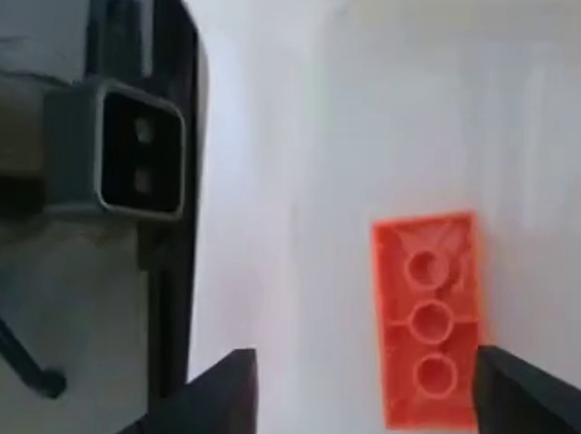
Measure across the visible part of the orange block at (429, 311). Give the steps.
Real span ~ 5.9 cm
Edge pixels: (423, 217), (438, 428)
Span in pixels = sqrt((438 - 423)**2 + (428 - 217)**2) = 212 px
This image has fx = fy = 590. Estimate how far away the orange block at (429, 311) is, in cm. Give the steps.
Distance from the camera = focal length * real span / span in pixels = 590 * 5.9 / 212 = 16.4 cm
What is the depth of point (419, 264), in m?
0.167
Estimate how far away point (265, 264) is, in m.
0.212
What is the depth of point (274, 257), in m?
0.214
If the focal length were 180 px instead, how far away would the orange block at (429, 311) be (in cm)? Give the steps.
Distance from the camera = focal length * real span / span in pixels = 180 * 5.9 / 212 = 5.0 cm
